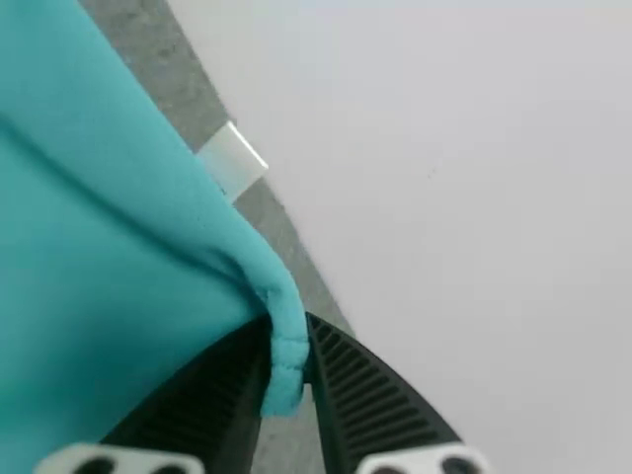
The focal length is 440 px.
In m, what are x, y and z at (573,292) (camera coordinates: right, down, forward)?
(0.207, 0.046, 0.376)

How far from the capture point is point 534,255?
37.3 centimetres

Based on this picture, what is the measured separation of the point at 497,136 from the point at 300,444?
28.1 cm

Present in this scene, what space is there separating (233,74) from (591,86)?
0.272m

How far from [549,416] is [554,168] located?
0.251 m

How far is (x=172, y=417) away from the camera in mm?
85

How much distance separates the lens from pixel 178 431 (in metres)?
0.082

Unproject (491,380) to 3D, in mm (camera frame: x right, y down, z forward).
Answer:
(164, 142, 444)

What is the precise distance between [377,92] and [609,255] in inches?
8.83

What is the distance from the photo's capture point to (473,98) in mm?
338

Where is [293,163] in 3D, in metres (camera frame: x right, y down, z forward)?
(-0.029, -0.067, 0.402)

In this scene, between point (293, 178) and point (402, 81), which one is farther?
point (293, 178)

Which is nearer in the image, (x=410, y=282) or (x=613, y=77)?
(x=613, y=77)

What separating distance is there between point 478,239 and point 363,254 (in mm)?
105

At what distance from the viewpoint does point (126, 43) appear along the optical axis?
0.936ft

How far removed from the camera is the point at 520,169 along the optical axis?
13.70 inches

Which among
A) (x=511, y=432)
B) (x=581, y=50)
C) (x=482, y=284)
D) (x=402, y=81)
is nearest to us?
(x=581, y=50)

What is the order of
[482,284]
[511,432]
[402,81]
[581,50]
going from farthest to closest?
[511,432]
[482,284]
[402,81]
[581,50]

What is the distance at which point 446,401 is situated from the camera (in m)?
0.475

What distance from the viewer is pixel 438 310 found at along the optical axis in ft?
1.403

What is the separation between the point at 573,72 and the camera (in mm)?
310

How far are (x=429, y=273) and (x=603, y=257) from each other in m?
0.139

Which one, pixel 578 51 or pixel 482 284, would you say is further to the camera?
pixel 482 284
